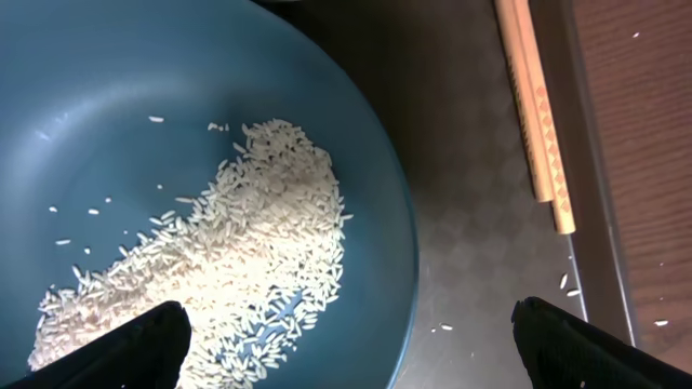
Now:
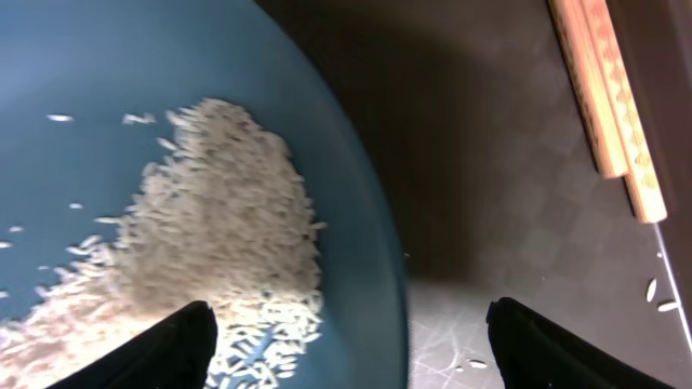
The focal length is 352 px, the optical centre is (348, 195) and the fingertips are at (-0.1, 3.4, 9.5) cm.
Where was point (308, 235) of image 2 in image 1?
[338, 223]
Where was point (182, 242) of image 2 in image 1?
[243, 221]
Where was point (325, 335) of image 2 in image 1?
[342, 297]
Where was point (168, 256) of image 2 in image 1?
[233, 230]
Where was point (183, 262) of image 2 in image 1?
[244, 235]
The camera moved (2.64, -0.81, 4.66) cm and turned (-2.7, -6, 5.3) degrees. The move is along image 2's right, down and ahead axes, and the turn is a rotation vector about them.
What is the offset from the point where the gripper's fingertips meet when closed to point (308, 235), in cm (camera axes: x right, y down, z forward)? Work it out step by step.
In image 1: (338, 223)
Lens distortion: small
Corrected for the turn = (338, 223) rotated by (2.7, 6, -5.3) degrees = (377, 206)
Shift in x = 377 − 308 = 69 px
Pixels from centre = 377 − 348 = 29 px
Depth = (focal length × move right − pixels from centre × move ahead) / shift = (352 × 2.64 − 29 × 4.66) / 69 = (929.28 − 135.14) / 69 = 794.14 / 69 = 11.5 cm
Right of the camera = (x − centre x) × depth / focal length = (308 − 348) × 11.5 / 352 = -1.3 cm
Down from the camera = (y − centre y) × depth / focal length = (235 − 195) × 11.5 / 352 = 1.3 cm
From the fingertips = (right, down, depth) − fingertips = (-1.3, 1.3, 11.5) − (-0.1, 3.4, 9.5) = (-1.2, -2.1, 2.0) cm
Between the fingers? no
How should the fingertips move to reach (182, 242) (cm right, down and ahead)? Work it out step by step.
In image 1: (243, 221)
Lens distortion: small
Corrected for the turn = (243, 221) rotated by (2.7, 6, -5.3) degrees = (284, 212)
Shift in x = 284 − 182 = 102 px
Pixels from centre = 284 − 348 = -64 px
Depth = (focal length × move right − pixels from centre × move ahead) / shift = (352 × 2.64 − (-64) × 4.66) / 102 = (929.28 − (-298.24)) / 102 = 1227.52 / 102 = 12.0 cm
Right of the camera = (x − centre x) × depth / focal length = (182 − 348) × 12.0 / 352 = -5.7 cm
Down from the camera = (y − centre y) × depth / focal length = (242 − 195) × 12.0 / 352 = 1.6 cm
From the fingertips = (right, down, depth) − fingertips = (-5.7, 1.6, 12.0) − (-0.1, 3.4, 9.5) = (-5.6, -1.8, 2.5) cm
Between the fingers? no
